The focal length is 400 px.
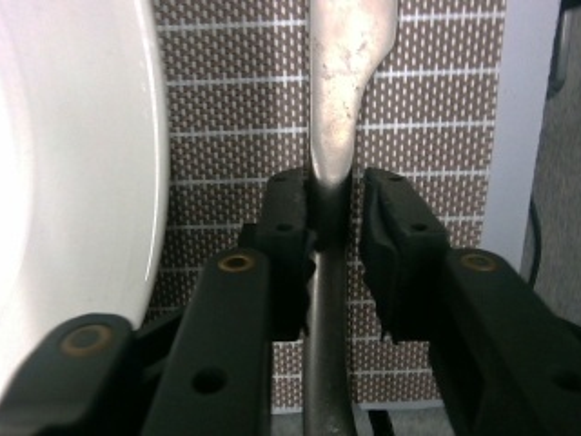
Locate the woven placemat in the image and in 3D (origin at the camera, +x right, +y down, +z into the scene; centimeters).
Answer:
[431, 118], at (3.7, -2.6, 10.2)

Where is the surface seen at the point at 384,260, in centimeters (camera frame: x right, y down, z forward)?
(1.9, 0.9, 7.9)

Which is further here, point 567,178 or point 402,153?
point 567,178

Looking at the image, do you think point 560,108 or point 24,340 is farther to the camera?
point 560,108

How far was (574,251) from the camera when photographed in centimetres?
80.6

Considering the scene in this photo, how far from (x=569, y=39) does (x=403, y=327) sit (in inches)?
33.40

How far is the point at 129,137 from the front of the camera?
0.253 feet

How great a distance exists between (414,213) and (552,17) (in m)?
0.064

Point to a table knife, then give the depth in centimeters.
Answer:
[334,109], 9.4 centimeters

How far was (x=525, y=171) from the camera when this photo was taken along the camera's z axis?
10.6cm

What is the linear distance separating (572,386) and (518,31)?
8.5 cm

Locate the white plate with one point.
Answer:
(20,182)

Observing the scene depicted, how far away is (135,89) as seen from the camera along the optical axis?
73mm

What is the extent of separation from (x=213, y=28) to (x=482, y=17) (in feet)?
0.215

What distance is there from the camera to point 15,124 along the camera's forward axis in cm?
9.7

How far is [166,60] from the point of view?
100 mm

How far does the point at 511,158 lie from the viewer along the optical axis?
0.104 meters

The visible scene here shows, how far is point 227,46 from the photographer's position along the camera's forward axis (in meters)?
0.098

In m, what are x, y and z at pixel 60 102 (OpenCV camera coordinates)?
(-0.049, -0.024, 0.085)
